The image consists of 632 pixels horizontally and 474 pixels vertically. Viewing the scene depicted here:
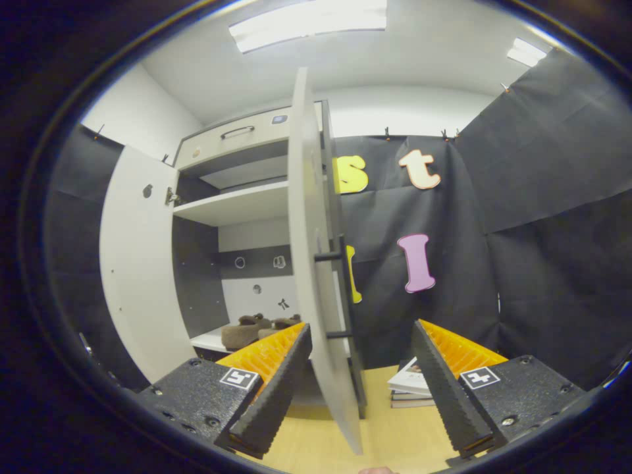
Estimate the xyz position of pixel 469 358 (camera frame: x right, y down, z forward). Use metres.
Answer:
(0.075, 0.073, 0.069)

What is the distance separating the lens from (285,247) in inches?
28.51

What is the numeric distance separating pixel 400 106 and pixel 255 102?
1460mm

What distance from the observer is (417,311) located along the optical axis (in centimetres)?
81.3

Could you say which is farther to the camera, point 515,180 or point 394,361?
point 394,361

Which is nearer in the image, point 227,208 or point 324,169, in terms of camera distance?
point 324,169

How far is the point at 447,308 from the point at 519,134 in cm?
99.1

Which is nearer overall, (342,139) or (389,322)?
(389,322)

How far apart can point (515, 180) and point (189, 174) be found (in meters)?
1.30

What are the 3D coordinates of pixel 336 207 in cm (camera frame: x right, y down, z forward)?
(4.0, -7.0, 43.0)

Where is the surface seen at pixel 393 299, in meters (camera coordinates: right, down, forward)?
(0.331, 0.316, 0.841)

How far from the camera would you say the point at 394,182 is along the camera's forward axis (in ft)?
3.14

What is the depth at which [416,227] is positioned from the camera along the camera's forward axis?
34.27 inches

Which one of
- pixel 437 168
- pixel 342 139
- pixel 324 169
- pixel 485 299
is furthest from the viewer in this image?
pixel 342 139

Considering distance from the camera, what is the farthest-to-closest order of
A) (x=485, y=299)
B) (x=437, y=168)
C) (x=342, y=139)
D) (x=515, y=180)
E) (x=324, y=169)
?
(x=342, y=139) → (x=437, y=168) → (x=485, y=299) → (x=515, y=180) → (x=324, y=169)

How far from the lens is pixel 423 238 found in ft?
2.79

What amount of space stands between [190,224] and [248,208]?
0.778 feet

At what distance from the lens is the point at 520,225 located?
1.888 ft

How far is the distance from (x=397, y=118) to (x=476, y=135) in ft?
1.72

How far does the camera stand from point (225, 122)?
0.61 metres

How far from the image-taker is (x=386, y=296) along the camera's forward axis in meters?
0.85

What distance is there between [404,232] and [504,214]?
502 mm

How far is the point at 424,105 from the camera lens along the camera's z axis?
105.3cm
